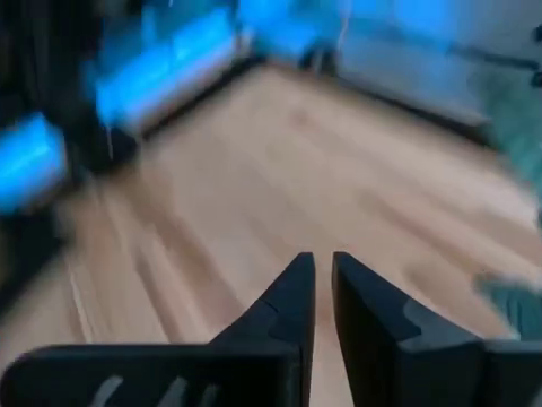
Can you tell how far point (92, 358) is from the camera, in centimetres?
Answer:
3.6
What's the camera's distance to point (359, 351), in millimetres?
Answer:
74
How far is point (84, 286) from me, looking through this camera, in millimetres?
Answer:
512
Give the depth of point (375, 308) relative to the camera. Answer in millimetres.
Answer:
69
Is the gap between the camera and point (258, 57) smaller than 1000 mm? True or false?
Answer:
True.
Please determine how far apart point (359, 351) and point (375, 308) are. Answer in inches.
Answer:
0.5
